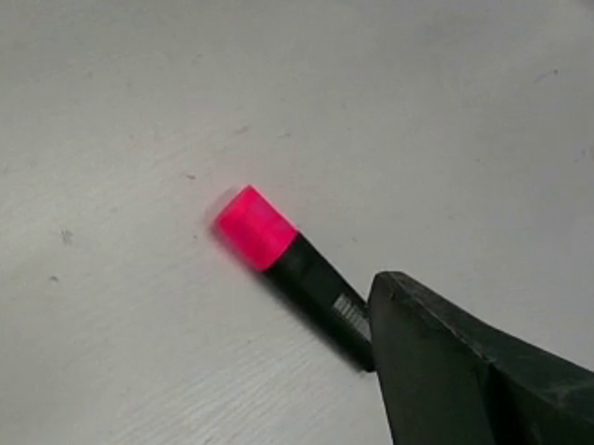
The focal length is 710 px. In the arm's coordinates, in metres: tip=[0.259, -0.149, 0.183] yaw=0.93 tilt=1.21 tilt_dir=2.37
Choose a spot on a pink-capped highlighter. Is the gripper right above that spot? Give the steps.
Pink-capped highlighter: pixel (250, 225)
Going straight down, the gripper lands at: (61, 356)
Gap right in the picture ≈ 0.079 m
Gap up in the picture ≈ 0.060 m
Picture right, in the arm's axes = (cos(yaw), sin(yaw)) = (cos(0.93), sin(0.93)) = (0.598, 0.802)
Picture up, in the arm's axes = (-sin(yaw), cos(yaw)) = (-0.802, 0.598)
Move = gap right × picture right + gap up × picture up = 0.079 × (0.598, 0.802) + 0.060 × (-0.802, 0.598) = (-0.001, 0.099) m
Target = tip + move = (0.259, -0.149) + (-0.001, 0.099) = (0.258, -0.050) m
Length of the move = √((-0.001)² + 0.099²) = 0.099 m
Lined up (within 0.02 m)? 0.099 ≥ 0.02, so no
